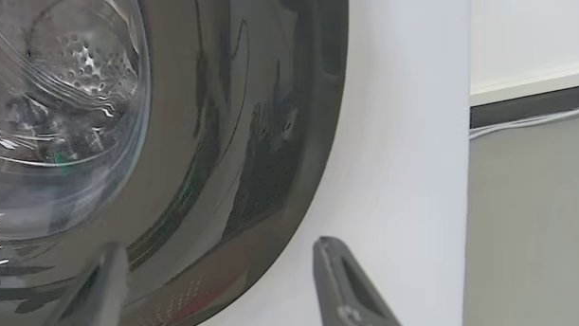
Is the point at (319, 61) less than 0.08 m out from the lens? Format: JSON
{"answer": false}
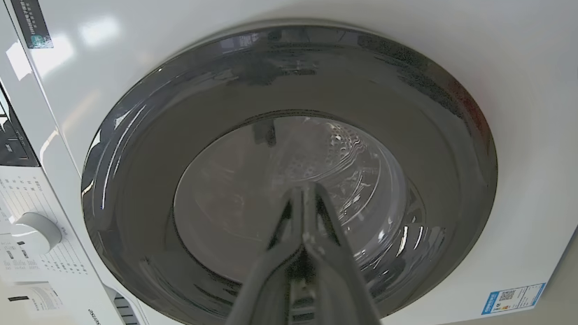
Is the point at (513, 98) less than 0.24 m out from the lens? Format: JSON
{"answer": false}
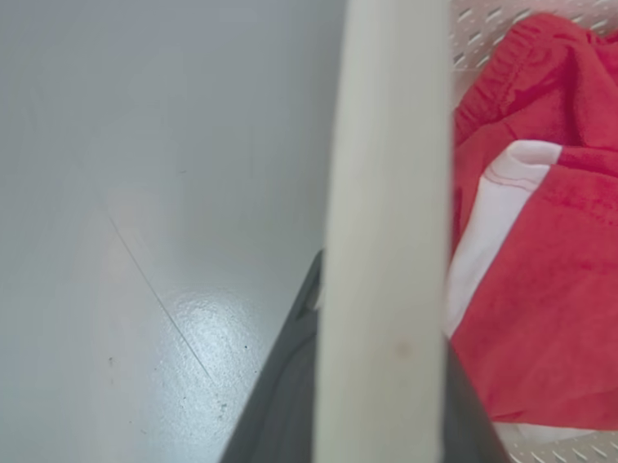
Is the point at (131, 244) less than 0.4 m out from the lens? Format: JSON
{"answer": true}
